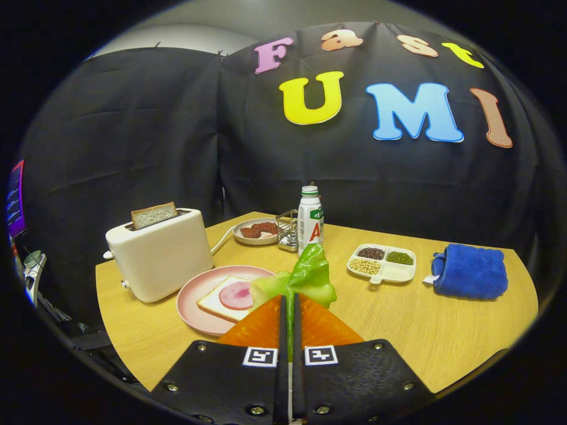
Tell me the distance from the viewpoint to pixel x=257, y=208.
Around 990 mm.
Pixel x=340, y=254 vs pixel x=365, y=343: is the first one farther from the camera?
Yes.
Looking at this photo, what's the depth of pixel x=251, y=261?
I'd estimate 505 mm.
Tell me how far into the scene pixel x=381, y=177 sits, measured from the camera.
Roughly 646 mm from the viewpoint.
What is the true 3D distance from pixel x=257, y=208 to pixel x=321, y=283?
Best guess: 855 mm.
